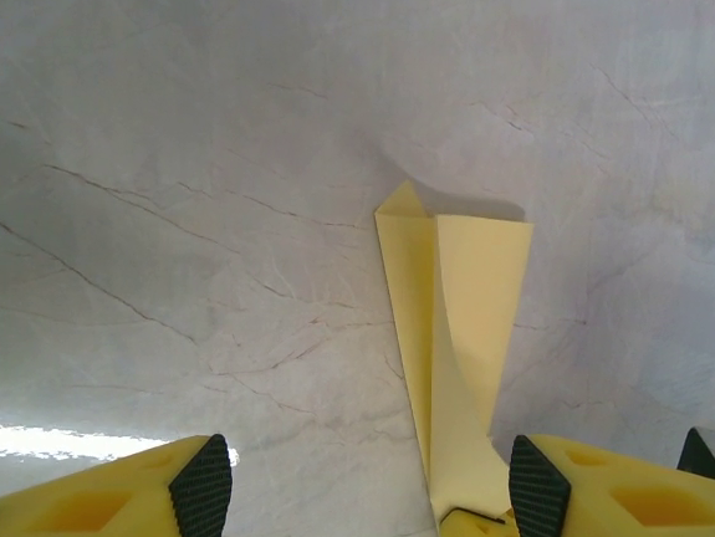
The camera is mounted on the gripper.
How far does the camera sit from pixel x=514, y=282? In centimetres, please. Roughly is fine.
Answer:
That's 21 cm.
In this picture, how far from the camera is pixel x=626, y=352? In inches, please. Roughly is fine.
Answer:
The camera is 12 in from pixel x=626, y=352.
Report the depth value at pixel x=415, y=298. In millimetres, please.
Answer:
It's roughly 179 mm from the lens.
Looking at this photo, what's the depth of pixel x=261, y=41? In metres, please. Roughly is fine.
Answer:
Somewhere near 0.13 m.
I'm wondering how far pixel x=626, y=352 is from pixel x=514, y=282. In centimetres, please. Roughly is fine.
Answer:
They're about 14 cm apart.
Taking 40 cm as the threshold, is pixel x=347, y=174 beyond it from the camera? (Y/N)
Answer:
N.
